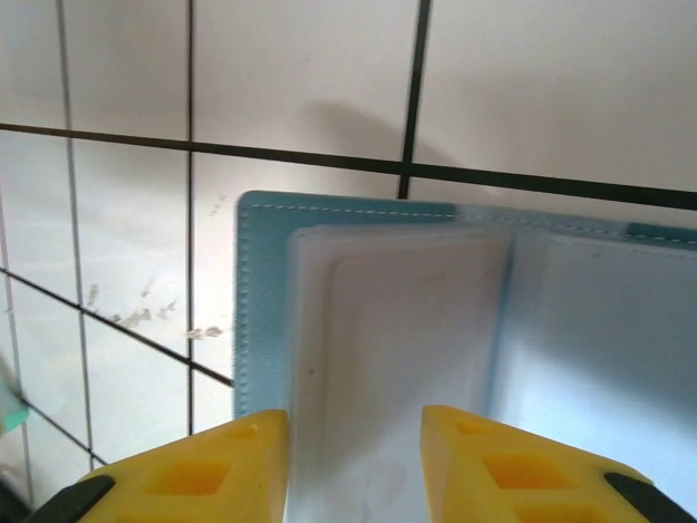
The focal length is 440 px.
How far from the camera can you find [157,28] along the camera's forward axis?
184 millimetres

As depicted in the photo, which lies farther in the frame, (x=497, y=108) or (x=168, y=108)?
(x=168, y=108)

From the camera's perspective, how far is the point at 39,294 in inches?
11.21

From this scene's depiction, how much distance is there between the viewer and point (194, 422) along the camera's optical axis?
21.4 cm

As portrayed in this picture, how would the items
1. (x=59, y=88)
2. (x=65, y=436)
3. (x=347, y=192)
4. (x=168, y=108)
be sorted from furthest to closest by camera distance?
(x=65, y=436) → (x=59, y=88) → (x=168, y=108) → (x=347, y=192)

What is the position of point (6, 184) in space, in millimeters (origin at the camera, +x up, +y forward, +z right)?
(51, 285, -225)

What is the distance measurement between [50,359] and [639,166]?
341 mm

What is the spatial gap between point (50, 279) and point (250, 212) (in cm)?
22.8

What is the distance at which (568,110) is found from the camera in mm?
108

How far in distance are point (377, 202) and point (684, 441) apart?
0.094 m

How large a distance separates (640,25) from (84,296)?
0.278 metres

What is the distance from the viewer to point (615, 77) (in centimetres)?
10.2

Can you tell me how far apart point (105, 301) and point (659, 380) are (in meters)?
0.250

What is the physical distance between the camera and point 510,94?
115 millimetres

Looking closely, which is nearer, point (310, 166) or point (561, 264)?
point (561, 264)

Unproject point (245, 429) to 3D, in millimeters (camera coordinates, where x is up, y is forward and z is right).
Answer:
(-31, 79, -19)

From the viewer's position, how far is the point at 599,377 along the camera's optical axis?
10.8 centimetres

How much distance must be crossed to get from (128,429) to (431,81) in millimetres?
245

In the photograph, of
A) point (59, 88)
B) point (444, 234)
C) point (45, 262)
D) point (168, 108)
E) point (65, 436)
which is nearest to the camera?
point (444, 234)

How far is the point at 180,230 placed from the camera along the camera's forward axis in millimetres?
196

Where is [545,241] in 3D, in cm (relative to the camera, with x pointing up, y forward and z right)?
(0.5, 11.1, 5.0)

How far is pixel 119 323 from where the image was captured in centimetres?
23.7

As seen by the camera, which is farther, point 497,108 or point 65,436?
point 65,436
